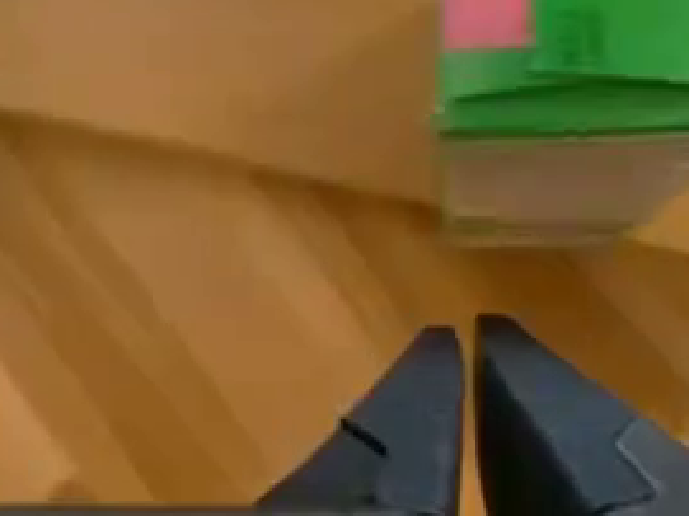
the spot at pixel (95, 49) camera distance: 24.4 centimeters
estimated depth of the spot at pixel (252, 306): 27.6 centimeters
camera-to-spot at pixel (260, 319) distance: 27.5 centimeters
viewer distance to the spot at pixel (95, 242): 28.6 centimeters
